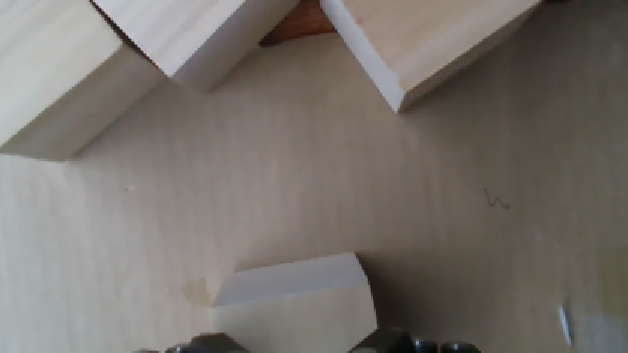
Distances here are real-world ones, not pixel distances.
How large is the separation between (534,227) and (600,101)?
0.202 feet

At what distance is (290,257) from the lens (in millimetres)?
303

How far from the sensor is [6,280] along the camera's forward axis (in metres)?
0.309

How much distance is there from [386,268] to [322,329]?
0.087m

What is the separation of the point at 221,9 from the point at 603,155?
17.5cm

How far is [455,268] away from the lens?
301 mm

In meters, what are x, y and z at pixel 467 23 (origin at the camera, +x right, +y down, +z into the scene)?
(0.054, -0.053, 0.235)

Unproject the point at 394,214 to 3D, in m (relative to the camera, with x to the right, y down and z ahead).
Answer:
(0.036, 0.017, 0.300)

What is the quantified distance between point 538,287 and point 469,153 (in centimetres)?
6.6

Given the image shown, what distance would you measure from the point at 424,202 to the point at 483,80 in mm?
59

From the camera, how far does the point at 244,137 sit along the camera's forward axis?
30.1 centimetres

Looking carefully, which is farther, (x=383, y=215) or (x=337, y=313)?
(x=383, y=215)

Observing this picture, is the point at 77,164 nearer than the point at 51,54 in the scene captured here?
No

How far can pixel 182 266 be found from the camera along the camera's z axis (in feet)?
1.003

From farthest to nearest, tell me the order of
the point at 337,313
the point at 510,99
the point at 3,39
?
the point at 510,99
the point at 3,39
the point at 337,313

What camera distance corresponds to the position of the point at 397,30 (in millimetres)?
237

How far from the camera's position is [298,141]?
0.300 m

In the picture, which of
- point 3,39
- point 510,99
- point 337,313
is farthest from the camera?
point 510,99

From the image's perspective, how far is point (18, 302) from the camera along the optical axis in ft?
1.017

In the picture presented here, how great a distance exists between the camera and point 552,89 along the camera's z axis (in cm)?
29.4

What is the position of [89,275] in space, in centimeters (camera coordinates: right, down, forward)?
(-10.1, 4.4, 30.8)

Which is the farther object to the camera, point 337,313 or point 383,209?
point 383,209

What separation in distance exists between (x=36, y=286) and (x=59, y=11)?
0.132 meters
